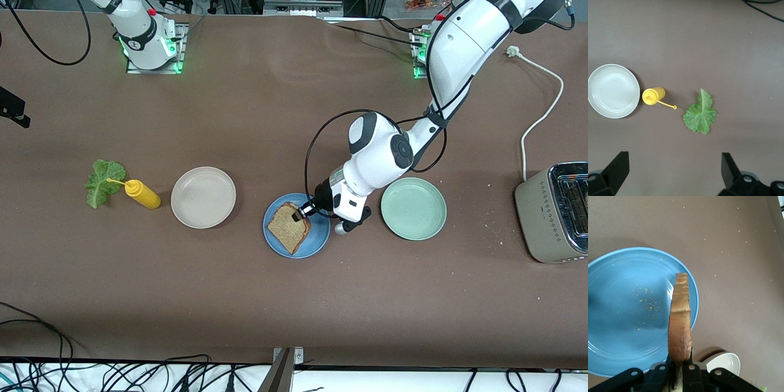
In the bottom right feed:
Prompt: I need the width of the slice at (681,318). (in millimeters) A rough figure will do.
Response: 17 millimeters.

